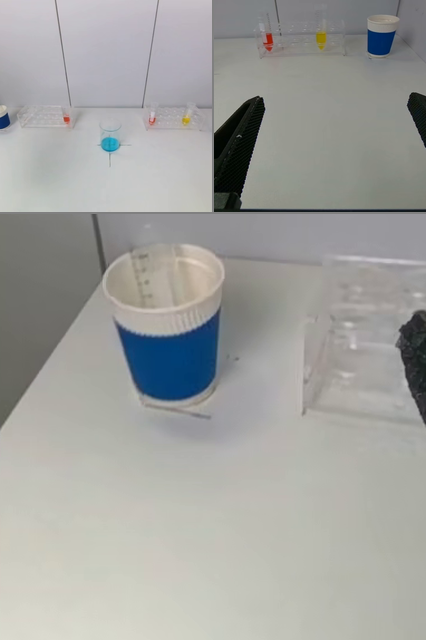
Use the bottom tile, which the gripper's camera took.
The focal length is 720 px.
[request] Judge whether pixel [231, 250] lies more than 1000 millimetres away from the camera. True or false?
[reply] false
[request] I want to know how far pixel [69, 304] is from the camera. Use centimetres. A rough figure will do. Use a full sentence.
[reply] The camera sees pixel [69, 304] at a depth of 77 centimetres.
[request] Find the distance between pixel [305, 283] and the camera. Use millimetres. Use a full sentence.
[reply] Pixel [305, 283] appears at a camera distance of 630 millimetres.
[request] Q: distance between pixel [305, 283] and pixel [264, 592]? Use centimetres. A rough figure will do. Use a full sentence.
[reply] Measured point to point, pixel [305, 283] and pixel [264, 592] are 31 centimetres apart.
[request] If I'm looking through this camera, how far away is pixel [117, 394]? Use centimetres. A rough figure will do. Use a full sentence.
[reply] Relative to the camera, pixel [117, 394] sits at a depth of 54 centimetres.
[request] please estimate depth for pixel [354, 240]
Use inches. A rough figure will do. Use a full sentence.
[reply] Measured from the camera, pixel [354, 240] is 24 inches away.
